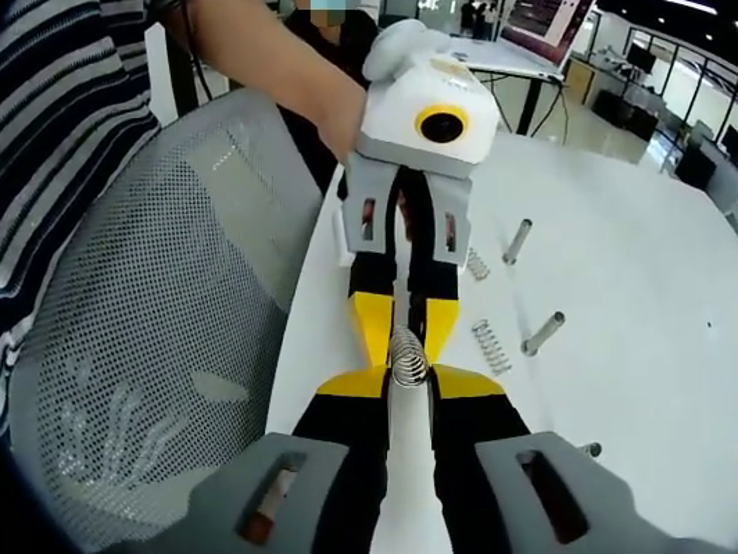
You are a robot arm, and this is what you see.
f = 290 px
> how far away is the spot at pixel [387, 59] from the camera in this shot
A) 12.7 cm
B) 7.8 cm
A
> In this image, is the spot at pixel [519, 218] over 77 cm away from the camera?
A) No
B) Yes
A
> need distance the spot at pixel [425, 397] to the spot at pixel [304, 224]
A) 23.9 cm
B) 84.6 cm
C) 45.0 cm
A
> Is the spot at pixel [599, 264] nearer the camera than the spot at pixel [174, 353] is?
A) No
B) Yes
A
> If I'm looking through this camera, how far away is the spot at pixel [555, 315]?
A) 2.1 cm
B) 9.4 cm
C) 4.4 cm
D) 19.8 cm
D
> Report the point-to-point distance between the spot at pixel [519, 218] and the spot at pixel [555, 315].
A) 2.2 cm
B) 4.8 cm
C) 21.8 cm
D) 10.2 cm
C
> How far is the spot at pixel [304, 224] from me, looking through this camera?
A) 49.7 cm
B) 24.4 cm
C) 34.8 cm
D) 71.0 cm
C
